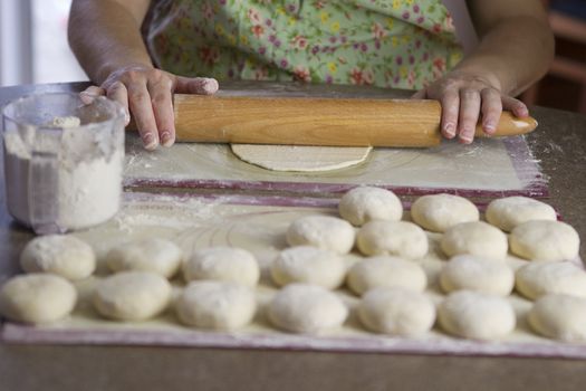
closer: the dough ball at (132, 295) or the raw dough at (300, 156)	the dough ball
the dough ball at (132, 295) overall length	0.06 m
the raw dough at (300, 156) length estimate	0.14 m
true distance the dough ball at (132, 295) to the raw dough at (300, 156)	0.38 m
